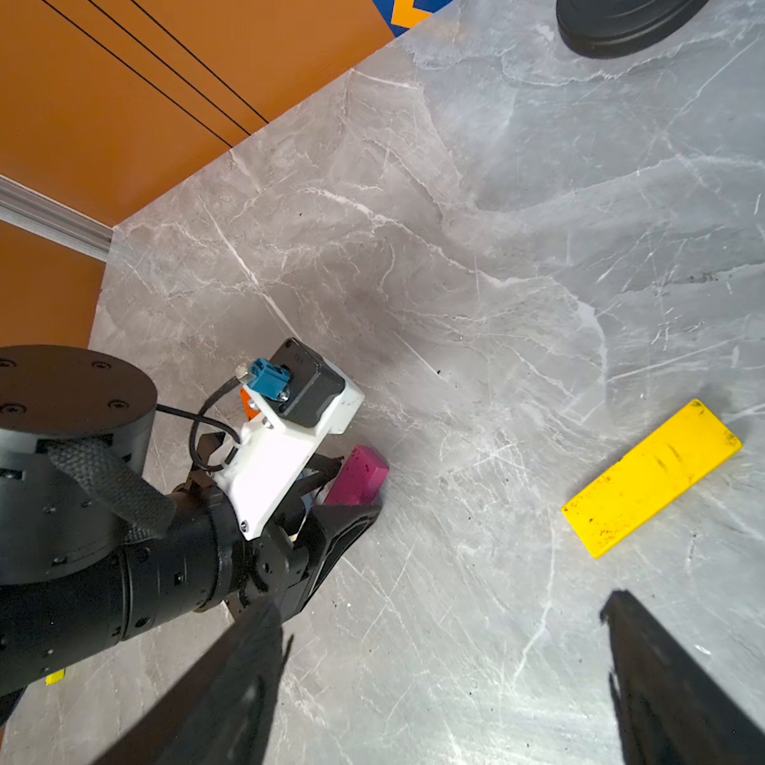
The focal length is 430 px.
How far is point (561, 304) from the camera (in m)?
0.283
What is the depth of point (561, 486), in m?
0.256
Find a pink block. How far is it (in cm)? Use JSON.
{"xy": [363, 473], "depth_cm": 31.4}
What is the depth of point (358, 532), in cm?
29.1
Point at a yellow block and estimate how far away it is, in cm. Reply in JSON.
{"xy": [681, 452], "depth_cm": 21.6}
